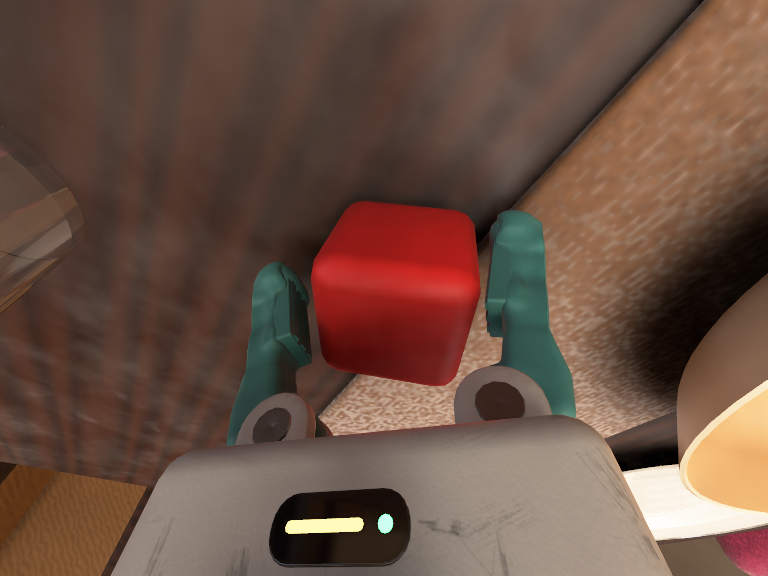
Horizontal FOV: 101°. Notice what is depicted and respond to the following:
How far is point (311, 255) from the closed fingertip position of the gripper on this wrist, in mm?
41

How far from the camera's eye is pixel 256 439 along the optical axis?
0.070 meters

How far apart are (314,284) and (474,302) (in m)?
0.045

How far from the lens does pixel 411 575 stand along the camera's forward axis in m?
0.035

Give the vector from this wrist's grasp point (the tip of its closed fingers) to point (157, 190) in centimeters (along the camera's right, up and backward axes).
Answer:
(-9.2, 2.8, -0.2)

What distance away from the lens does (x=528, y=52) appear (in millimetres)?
92

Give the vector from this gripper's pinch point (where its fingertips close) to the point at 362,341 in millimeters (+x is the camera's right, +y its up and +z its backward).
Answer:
(-9, -28, 23)

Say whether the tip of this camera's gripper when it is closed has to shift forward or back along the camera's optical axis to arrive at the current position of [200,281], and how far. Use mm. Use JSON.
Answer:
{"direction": "forward", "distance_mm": 33}

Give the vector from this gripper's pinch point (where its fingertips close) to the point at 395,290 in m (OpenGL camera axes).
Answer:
(0.000, -0.012, 0.038)

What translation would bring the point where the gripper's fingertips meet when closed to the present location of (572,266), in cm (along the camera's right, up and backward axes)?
(7.7, -0.2, -1.1)

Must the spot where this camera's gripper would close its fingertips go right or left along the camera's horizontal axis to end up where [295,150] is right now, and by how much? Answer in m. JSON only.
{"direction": "left", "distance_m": 0.034}

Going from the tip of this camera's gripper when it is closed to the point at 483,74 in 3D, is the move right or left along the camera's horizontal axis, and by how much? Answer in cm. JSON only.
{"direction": "right", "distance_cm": 2.8}

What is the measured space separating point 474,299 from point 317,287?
0.044m

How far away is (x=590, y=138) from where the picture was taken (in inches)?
3.94

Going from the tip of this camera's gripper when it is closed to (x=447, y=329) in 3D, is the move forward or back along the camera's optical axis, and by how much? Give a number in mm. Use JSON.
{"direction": "back", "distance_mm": 33}

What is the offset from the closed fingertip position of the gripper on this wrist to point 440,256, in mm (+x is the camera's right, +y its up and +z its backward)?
(13, -2, 34)

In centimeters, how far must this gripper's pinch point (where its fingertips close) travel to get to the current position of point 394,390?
11.2

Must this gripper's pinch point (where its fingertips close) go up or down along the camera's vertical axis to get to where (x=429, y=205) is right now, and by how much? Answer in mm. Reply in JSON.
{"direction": "up", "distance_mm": 22}

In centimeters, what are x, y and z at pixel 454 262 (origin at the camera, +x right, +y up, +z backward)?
(1.9, 0.7, -8.7)

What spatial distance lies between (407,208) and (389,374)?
2.30 inches
